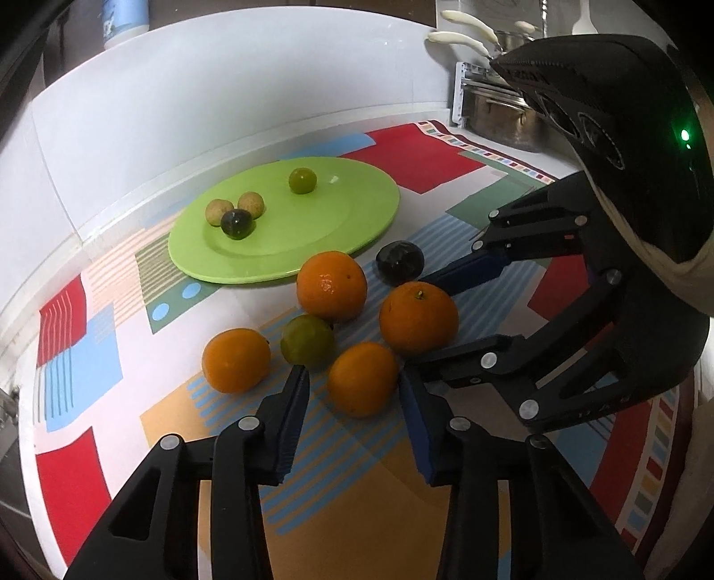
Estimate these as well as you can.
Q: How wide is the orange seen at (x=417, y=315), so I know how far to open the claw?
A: 1.6 inches
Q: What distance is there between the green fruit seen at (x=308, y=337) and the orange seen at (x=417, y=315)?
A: 2.1 inches
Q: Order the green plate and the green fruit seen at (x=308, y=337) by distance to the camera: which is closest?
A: The green fruit
